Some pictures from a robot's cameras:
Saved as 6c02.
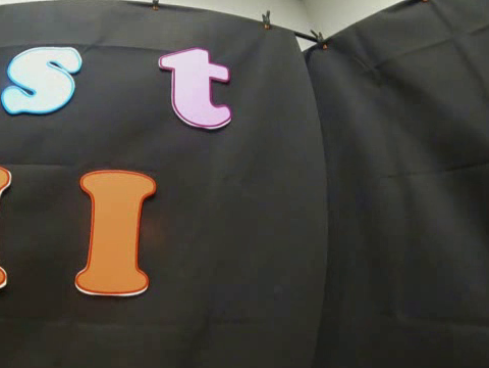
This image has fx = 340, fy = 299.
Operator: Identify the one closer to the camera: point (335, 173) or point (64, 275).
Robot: point (64, 275)
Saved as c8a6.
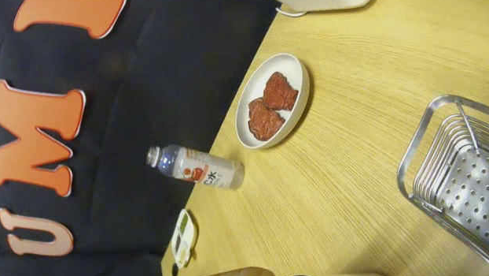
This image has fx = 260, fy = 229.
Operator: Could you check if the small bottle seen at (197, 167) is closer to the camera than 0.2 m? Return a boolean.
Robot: false
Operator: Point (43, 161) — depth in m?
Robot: 0.565 m
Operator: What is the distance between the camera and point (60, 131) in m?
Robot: 0.564 m
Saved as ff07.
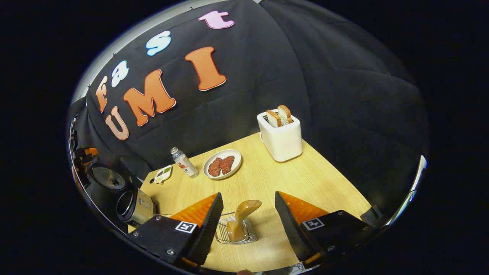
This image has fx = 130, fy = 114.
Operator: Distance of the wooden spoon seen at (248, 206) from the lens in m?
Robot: 0.150 m
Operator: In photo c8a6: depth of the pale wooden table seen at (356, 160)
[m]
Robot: 0.296 m
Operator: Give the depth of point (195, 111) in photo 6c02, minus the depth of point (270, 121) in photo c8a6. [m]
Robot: 0.336 m
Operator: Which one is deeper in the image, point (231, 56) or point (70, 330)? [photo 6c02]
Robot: point (231, 56)
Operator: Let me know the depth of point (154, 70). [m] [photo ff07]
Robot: 0.459 m
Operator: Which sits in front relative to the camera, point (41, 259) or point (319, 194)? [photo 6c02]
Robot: point (41, 259)
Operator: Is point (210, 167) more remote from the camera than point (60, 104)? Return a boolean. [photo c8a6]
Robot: false
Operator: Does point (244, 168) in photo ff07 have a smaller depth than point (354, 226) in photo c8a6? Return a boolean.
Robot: false
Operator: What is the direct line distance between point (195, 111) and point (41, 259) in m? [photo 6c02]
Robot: 0.553 m
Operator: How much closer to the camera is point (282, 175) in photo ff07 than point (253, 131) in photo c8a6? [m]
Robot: 0.120 m
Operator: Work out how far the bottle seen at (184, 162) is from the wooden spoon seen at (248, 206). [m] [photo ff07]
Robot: 0.473 m
